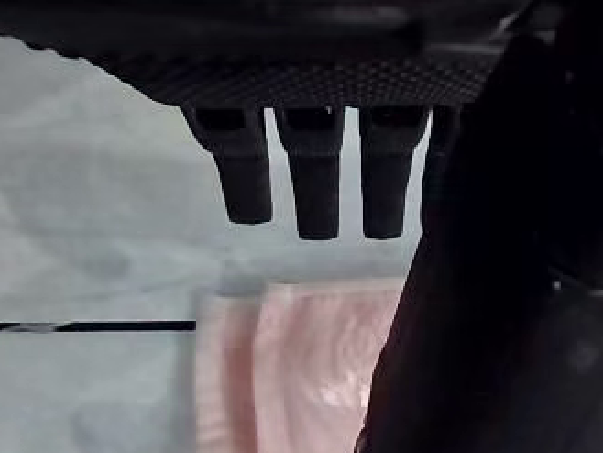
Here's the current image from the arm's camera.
Compute the depth of the spot at pixel x=94, y=123 in camera coordinates. [centimeters]
30.3
Can you tell how far the spot at pixel x=0, y=4 is from the camera (centimeters)?
5.9
distance from camera to the spot at pixel x=176, y=28 (centimeters)?
5.9
Determine whether the spot at pixel x=602, y=325 is located at a distance greater than 2 cm from the camera.
Yep
nearer the camera? the spot at pixel x=149, y=63 or the spot at pixel x=398, y=116
spot at pixel x=149, y=63
What's the camera's distance to the spot at pixel x=570, y=294 (centimeters)?
4.3
Distance, the spot at pixel x=0, y=4 to the spot at pixel x=176, y=28 (centimeters)?
1.5
Tell me the distance between the spot at pixel x=570, y=294 and the spot at pixel x=94, y=123. [centimeters]
29.2
